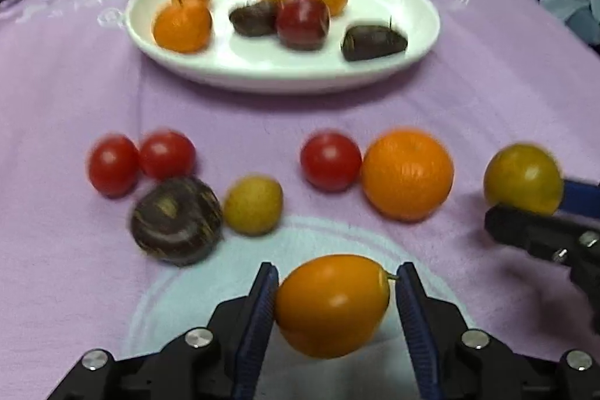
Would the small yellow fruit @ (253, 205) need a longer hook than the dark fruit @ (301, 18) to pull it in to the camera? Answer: no
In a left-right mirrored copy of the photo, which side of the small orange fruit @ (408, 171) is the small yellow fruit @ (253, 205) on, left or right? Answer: right
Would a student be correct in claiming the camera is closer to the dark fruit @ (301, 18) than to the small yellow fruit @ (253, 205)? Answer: no
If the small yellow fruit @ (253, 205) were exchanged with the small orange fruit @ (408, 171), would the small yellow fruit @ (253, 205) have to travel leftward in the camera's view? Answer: no
